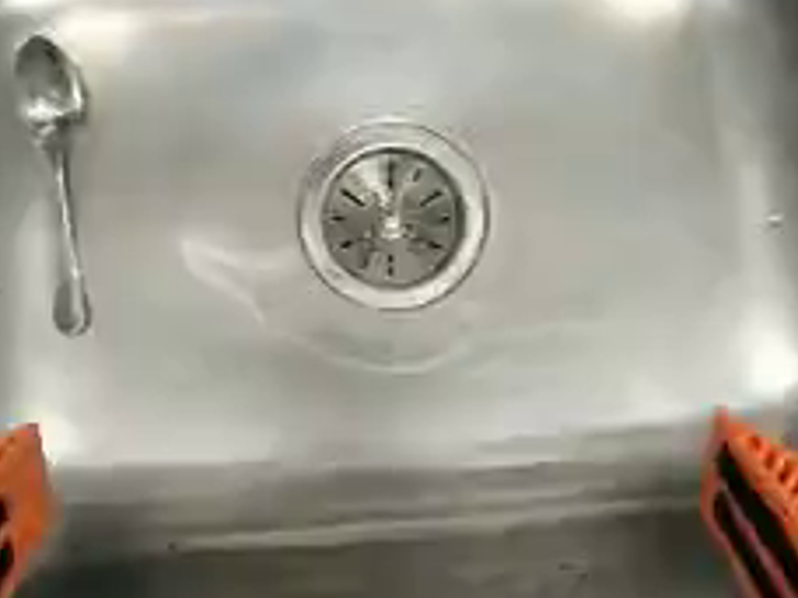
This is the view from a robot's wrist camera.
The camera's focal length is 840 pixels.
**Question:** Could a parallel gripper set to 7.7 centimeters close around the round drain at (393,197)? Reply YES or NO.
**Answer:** NO.

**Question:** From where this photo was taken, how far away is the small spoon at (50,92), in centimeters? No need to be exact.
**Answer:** Depth: 49 centimeters.

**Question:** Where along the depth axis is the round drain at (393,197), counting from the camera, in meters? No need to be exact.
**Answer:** It's roughly 0.51 meters from the lens.

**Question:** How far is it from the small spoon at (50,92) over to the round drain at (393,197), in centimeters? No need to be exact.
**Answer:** ~21 centimeters

